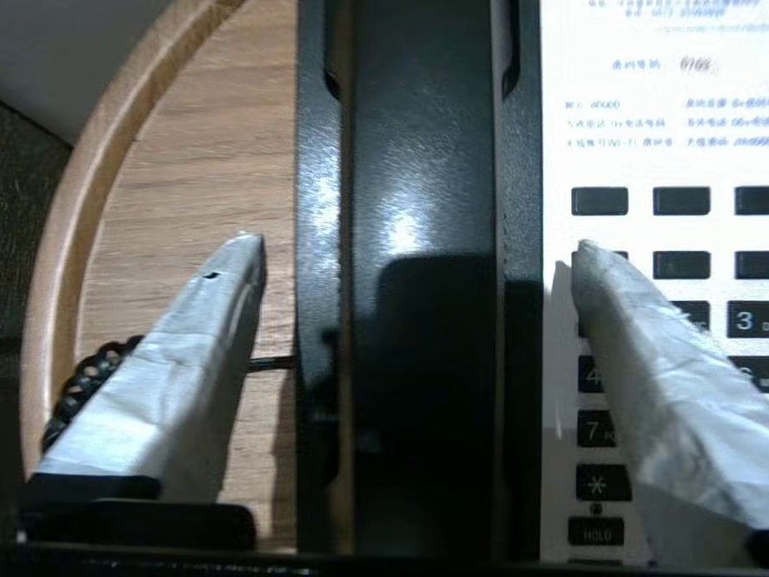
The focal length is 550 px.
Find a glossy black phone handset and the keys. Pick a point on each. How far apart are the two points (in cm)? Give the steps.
Glossy black phone handset: pixel (418, 141), depth ≈ 11.2 cm
Keys: pixel (683, 262), depth ≈ 14.5 cm
Difference across the image ≈ 7.7 cm
Depth difference = 14.5 - 11.2 = 3.3 cm
Total distance = √(difference across the image² + depth difference²) = √(7.7² + 3.3²) = 8.4 cm
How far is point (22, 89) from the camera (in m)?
0.594
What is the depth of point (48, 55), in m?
0.534
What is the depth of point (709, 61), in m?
0.145
